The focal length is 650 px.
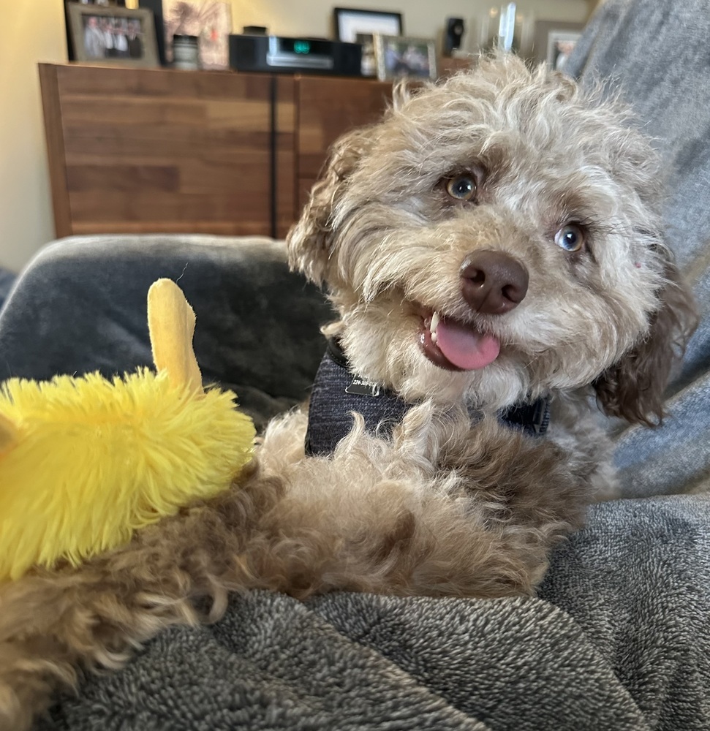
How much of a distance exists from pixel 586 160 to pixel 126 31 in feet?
8.98

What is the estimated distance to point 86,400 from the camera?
55 cm

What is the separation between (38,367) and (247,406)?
49 centimetres

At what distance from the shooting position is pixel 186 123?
298 cm

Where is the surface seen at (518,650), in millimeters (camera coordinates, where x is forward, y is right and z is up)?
(517, 131, -228)

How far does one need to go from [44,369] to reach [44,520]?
114 cm

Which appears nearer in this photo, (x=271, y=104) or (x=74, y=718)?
(x=74, y=718)

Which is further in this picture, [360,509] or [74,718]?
[360,509]

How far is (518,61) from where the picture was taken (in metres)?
1.10

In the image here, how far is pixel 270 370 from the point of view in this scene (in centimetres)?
168

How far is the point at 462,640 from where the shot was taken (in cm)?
51

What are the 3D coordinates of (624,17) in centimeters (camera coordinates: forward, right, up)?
(146, 61, 79)

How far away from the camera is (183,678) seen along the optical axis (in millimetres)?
446

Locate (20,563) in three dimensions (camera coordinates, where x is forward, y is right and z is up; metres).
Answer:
(0.47, -0.24, -0.14)

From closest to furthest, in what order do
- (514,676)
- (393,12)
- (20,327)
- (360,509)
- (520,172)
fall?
(514,676)
(360,509)
(520,172)
(20,327)
(393,12)

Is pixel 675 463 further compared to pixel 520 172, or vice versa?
pixel 675 463

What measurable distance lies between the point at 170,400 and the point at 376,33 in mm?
3344

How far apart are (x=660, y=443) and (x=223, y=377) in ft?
3.34

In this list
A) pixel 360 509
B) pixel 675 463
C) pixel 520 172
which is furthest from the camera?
pixel 675 463

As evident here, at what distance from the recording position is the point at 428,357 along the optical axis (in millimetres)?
901

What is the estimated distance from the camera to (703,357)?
4.12ft

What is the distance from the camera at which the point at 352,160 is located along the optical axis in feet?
3.59

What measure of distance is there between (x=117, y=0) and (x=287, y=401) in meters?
2.53
